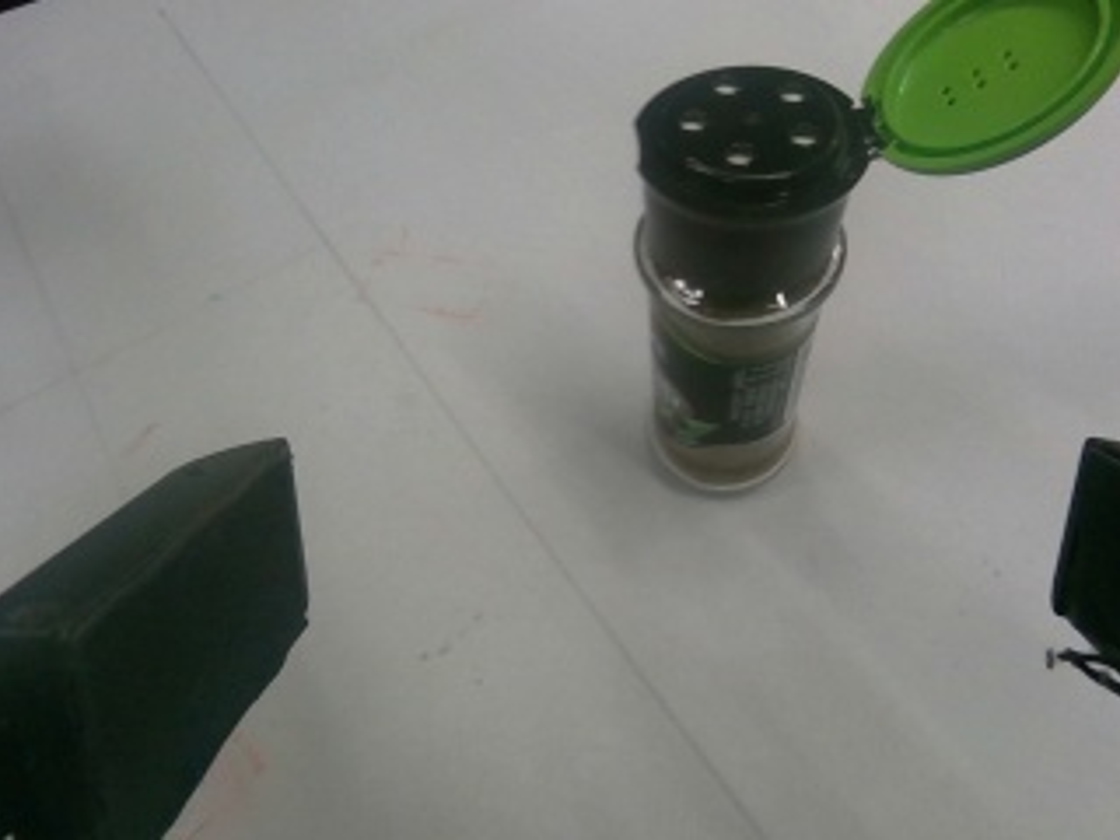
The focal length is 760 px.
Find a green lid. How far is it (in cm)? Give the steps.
Pixel: (999, 68)
Edges: (866, 87), (1107, 87)
Size in the image = 1107 - 866 = 241 px
True size: about 3.9 cm
Distance from the camera = focal length * true size / size in the image = 760 * 3.9 / 241 = 12.3 cm
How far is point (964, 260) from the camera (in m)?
0.24
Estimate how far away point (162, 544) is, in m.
0.06
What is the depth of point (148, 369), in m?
0.25
